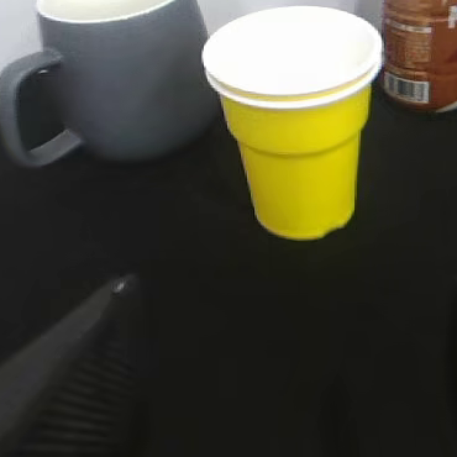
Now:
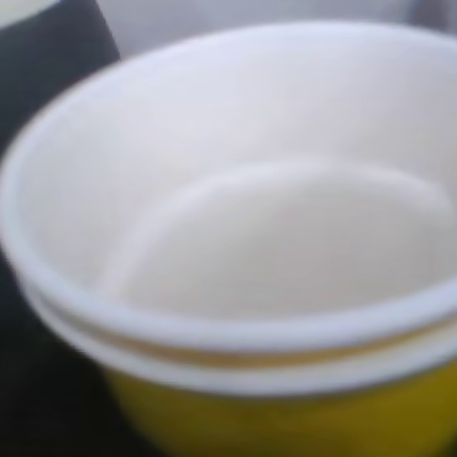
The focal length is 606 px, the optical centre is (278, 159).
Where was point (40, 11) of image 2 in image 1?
[175, 1]
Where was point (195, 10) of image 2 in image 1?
out of view
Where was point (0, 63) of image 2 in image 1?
[163, 25]
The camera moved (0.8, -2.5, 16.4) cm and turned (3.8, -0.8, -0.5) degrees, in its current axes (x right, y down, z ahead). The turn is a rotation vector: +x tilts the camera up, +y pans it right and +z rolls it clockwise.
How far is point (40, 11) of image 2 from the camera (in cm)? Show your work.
Same point in image 1: (175, 1)
Lens distortion: small
Without the rotation = (175, 1) rotated by (-3.8, 0.8, 0.5) degrees = (186, 43)
Parallax in x = 186 - 40 = 146 px
Pixels from centre = 186 - 278 = -92 px
Depth = (focal length · move right - pixels from centre · move ahead) / parallax = (606 · 0.8 - (-92) · 16.4) / 146 = (484.8 - (-1508.8)) / 146 = 1993.6 / 146 = 13.7 cm
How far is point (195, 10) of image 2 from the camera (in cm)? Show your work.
Same point in image 1: out of view, so can't triangulate
Estimated depth ≈ 24.1 cm
